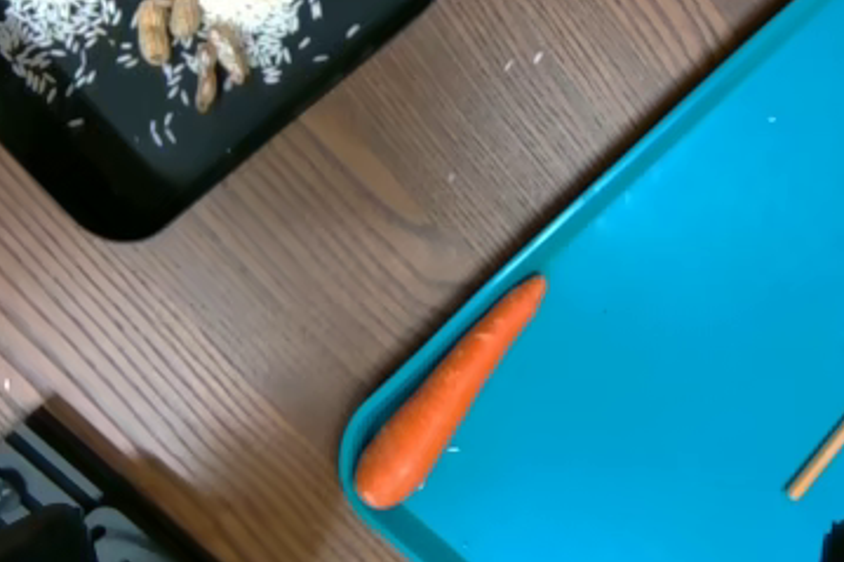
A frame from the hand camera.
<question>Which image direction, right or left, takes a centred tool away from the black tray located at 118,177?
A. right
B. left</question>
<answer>A.</answer>
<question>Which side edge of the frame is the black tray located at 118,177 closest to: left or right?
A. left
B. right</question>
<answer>A.</answer>
